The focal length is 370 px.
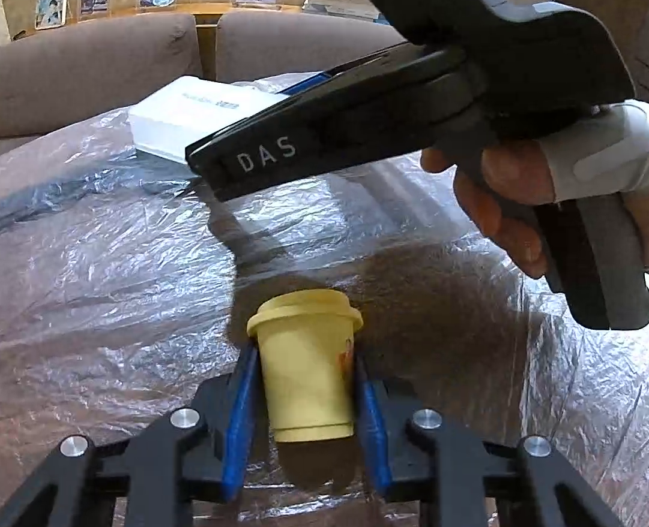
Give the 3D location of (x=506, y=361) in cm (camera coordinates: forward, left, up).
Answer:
(13.3, -7.4, -3.9)

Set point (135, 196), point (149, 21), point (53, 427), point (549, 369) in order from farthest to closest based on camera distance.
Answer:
point (149, 21) > point (135, 196) > point (549, 369) > point (53, 427)

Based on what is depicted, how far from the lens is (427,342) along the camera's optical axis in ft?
0.444

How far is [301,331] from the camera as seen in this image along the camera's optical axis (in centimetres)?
9.9

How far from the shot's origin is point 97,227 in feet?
0.484

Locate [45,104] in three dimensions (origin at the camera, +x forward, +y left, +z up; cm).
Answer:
(83.0, 85.8, 50.1)

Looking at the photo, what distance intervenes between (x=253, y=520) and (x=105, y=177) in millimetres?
174

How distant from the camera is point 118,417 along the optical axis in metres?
0.102

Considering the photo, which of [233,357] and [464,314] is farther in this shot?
[464,314]

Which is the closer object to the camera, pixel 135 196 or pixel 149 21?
pixel 135 196

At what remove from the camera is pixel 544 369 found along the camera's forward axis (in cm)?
13.2

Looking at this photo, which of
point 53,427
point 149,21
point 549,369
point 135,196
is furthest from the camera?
point 149,21

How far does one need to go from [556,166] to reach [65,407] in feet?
0.563

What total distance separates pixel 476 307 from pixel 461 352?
24 mm

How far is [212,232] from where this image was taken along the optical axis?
0.154m

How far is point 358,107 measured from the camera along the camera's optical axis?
3.24 inches

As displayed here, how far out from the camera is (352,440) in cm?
11.0

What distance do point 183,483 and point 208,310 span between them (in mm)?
79

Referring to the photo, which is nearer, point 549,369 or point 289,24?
point 549,369

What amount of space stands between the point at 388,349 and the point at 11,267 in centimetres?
17.2

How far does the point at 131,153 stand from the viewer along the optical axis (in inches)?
7.13

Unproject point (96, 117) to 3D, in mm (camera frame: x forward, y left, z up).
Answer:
(203, 153, 100)

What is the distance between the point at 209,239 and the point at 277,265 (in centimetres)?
3.2
